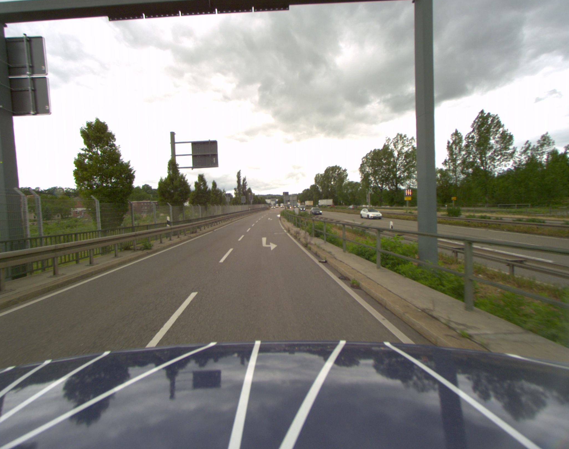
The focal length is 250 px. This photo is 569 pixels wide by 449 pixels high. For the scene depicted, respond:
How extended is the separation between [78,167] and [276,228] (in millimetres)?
17285

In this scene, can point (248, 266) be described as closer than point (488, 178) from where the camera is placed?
Yes

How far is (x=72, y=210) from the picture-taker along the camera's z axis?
24.6 ft

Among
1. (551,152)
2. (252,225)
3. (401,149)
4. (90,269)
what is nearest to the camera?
(90,269)

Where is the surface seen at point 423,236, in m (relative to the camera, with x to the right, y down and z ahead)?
(3.51, 0.29, 6.95)

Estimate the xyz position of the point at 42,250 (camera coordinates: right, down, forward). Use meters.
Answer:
(-6.85, 0.76, 6.38)

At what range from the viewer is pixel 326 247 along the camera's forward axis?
11131 mm

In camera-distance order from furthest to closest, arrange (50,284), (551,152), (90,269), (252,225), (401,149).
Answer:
(401,149) > (551,152) > (252,225) > (90,269) > (50,284)

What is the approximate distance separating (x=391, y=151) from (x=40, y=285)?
284 ft

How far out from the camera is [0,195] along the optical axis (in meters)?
5.63

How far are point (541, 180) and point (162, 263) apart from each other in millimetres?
63741

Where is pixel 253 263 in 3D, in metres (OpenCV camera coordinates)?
(-1.16, 1.35, 8.72)

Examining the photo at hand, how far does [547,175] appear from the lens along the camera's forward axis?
173 feet

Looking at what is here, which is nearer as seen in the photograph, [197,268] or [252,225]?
[197,268]

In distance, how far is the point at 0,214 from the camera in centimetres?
548

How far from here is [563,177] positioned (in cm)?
5056

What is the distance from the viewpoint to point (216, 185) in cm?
3347

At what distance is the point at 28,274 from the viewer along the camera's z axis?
227 inches

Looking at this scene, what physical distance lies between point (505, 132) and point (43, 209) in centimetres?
7129

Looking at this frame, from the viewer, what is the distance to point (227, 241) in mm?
14708

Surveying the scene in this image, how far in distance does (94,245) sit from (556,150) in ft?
239

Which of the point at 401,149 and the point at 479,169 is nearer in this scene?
the point at 479,169

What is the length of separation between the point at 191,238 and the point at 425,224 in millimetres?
13062
